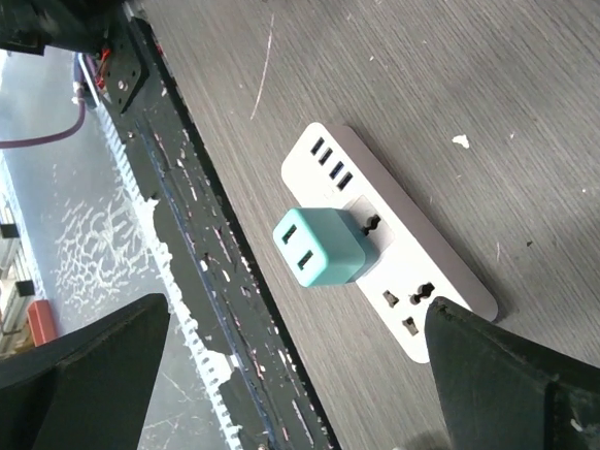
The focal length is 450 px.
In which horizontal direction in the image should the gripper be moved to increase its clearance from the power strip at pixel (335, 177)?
left
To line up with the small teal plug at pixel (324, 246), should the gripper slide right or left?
right
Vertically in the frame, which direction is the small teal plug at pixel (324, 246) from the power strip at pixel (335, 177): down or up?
down
